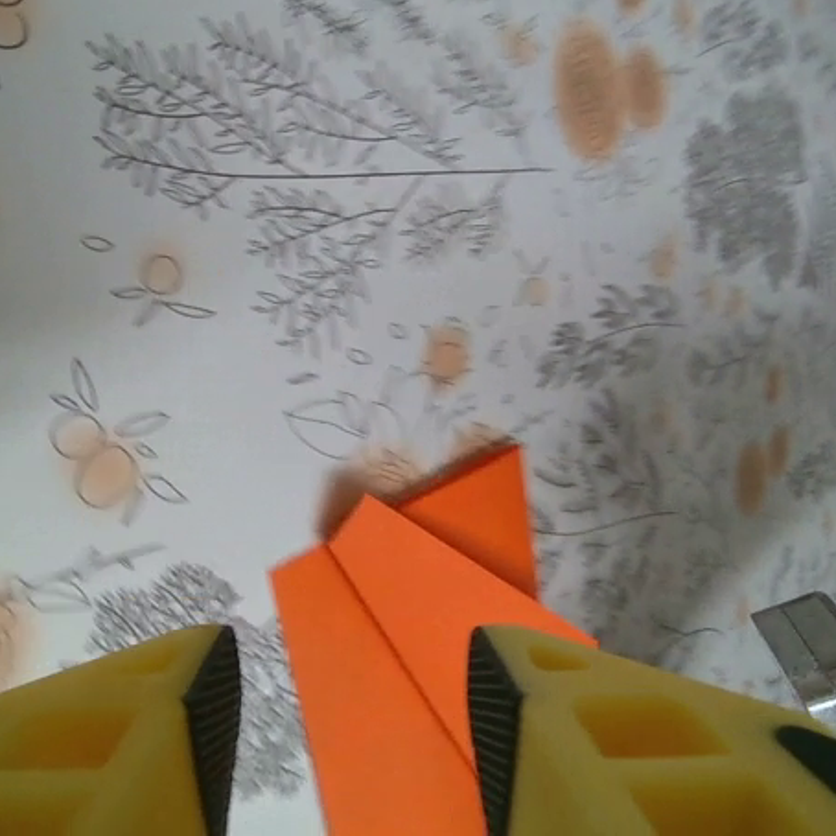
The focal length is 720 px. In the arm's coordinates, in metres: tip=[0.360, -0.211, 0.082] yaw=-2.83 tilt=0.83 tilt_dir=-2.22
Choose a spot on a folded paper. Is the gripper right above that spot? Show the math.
Folded paper: pixel (411, 595)
Spot straight below the gripper: (128, 564)
Offset right in the image ≈ 0.074 m
Offset up in the image ≈ -0.021 m
Image right, in the arm's axes = (cos(yaw), sin(yaw)) = (cos(-2.83), sin(-2.83)) = (-0.952, -0.307)
Image up, in the arm's axes = (-sin(yaw), cos(yaw)) = (0.307, -0.952)
Move = offset right × image right + offset up × image up = 0.074 × (-0.952, -0.307) + (-0.021) × (0.307, -0.952) = (-0.077, -0.003) m
Goal = tip + move = (0.360, -0.211) + (-0.077, -0.003) = (0.283, -0.214) m
Distance to move = √((-0.077)² + (-0.003)²) = 0.077 m
Lined up (within 0.02 m)? 0.077 ≥ 0.02, so no
